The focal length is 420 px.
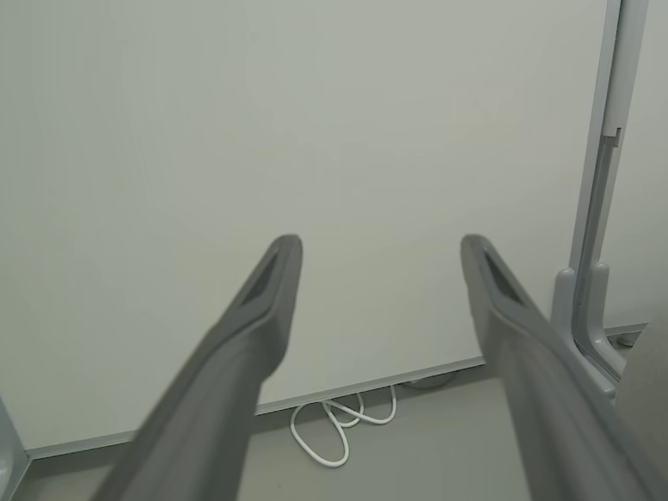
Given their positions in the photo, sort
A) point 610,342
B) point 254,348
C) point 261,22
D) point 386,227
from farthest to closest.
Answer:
point 610,342, point 386,227, point 261,22, point 254,348

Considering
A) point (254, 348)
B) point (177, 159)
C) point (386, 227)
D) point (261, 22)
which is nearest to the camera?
point (254, 348)

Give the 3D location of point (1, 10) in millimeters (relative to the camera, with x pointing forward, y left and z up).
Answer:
(483, 372, 268)

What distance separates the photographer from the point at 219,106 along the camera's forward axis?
555 mm

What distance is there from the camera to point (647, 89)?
631 millimetres

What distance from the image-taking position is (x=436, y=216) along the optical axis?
2.174ft

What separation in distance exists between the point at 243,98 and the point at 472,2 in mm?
344

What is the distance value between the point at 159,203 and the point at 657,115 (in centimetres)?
82.8

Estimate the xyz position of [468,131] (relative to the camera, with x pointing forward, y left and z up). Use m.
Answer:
(0.615, -0.208, 0.184)

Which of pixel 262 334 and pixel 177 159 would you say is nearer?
pixel 262 334

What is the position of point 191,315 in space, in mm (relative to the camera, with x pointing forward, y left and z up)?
(665, 208, -95)

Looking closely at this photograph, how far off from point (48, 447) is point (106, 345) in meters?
0.21

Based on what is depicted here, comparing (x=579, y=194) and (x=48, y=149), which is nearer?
(x=48, y=149)

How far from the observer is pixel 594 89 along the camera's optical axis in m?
0.62

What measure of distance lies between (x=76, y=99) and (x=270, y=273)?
55.8cm

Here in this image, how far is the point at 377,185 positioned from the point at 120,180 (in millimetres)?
344

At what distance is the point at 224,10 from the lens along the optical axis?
1.676 ft

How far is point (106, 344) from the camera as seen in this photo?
0.66m

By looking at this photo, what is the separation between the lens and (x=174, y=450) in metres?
0.06

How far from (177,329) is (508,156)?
58.0 cm

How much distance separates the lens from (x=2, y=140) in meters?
0.54

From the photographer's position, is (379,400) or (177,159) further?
(379,400)

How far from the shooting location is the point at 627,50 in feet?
1.98
